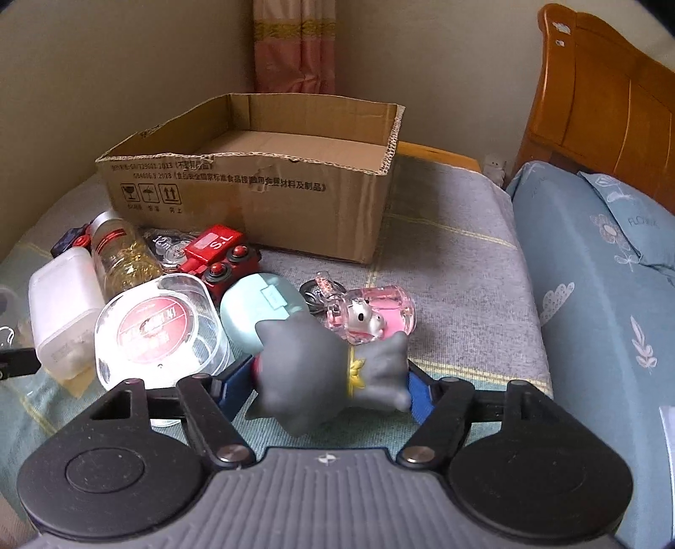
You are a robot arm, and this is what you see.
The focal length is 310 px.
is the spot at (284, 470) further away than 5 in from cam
No.

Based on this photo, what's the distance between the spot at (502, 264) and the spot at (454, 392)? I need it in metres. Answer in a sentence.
As the crow flies, the spot at (502, 264) to the spot at (454, 392) is 0.207 m.

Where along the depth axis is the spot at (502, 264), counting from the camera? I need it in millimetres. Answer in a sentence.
The camera is separated from the spot at (502, 264) by 248 mm.

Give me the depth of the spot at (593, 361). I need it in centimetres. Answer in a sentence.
The distance between the lens and the spot at (593, 361) is 36.9 cm.

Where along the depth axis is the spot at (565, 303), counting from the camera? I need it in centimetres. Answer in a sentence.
The camera is separated from the spot at (565, 303) by 49.7 cm.

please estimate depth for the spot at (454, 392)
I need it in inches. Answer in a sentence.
From the lens, the spot at (454, 392) is about 3.4 in away.

